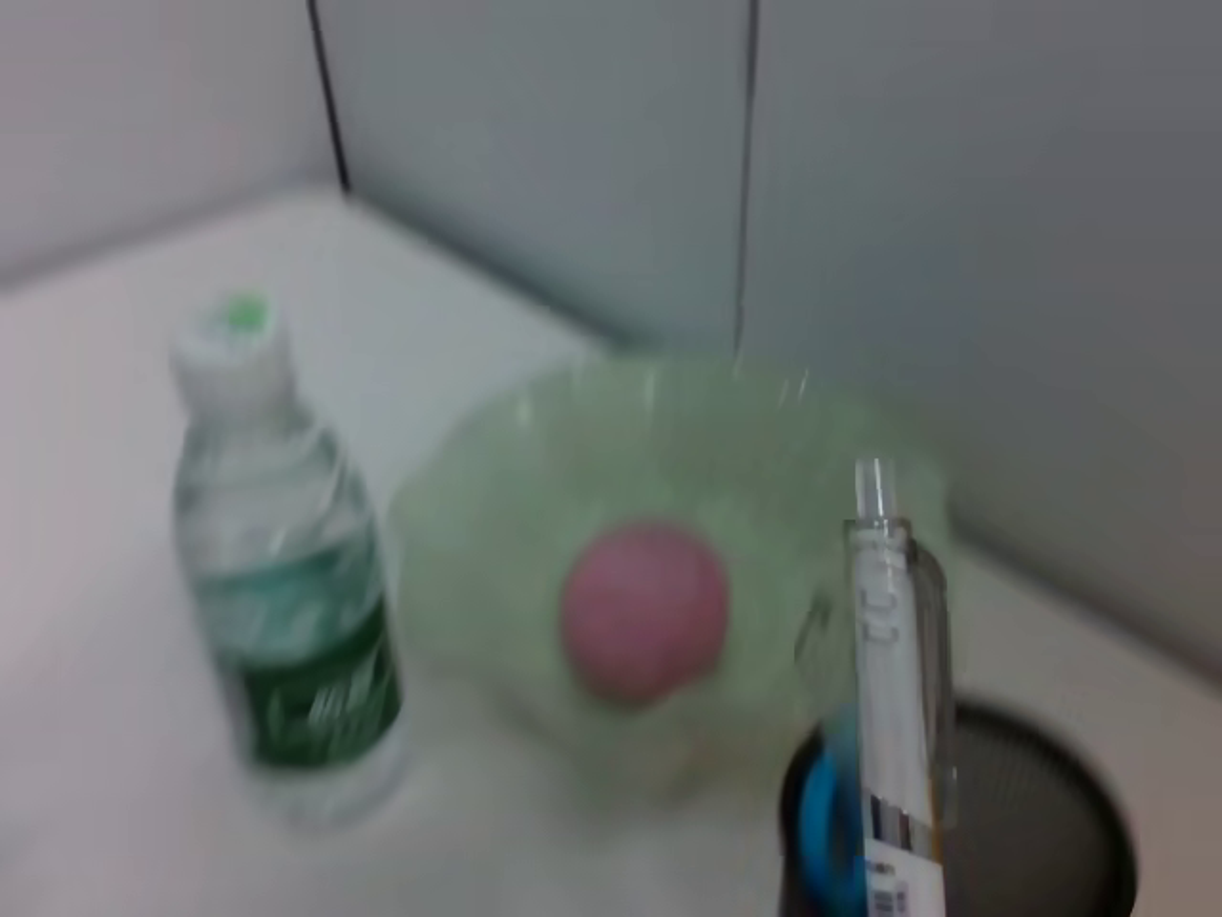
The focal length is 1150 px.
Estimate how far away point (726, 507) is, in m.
0.528
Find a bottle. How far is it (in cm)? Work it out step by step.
Location: (273, 516)
Edge pixels: (191, 591), (374, 532)
Size in the image = sqrt((374 - 191)^2 + (591 - 532)^2) = 192 px
Real size ≈ 5.7 cm
Distance = focal length * real size / size in the image = 1150 * 5.7 / 192 = 34.1 cm
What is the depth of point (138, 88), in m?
0.744
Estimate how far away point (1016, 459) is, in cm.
48.8
